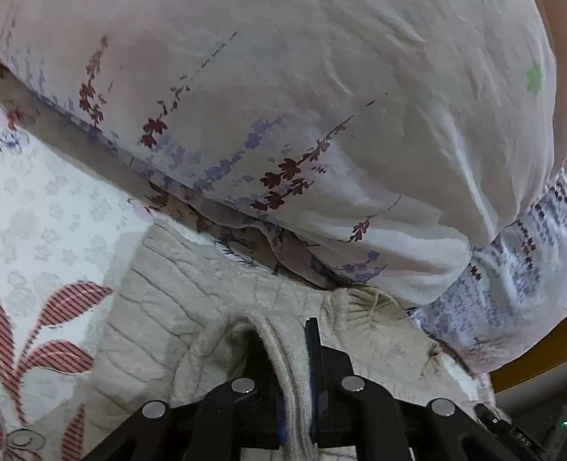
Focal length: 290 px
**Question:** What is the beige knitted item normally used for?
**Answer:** It is normally worn to keep a person warm.

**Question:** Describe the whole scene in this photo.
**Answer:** A beige knitted garment lies bunched up against puffy white fabric printed with red and purple plant patterns. Dark gripper parts with round black studs reach in along the bottom edge, close to a raised fold of the knit.

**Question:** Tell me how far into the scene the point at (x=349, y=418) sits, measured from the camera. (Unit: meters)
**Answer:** about 0.065 metres

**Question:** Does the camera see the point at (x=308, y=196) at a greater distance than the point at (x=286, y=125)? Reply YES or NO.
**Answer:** YES

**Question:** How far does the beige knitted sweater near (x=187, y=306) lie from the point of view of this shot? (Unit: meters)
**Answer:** about 0.107 metres

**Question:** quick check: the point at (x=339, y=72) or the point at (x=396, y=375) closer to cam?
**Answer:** the point at (x=339, y=72)

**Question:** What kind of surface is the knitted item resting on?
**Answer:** White floral-patterned fabric, like bedding

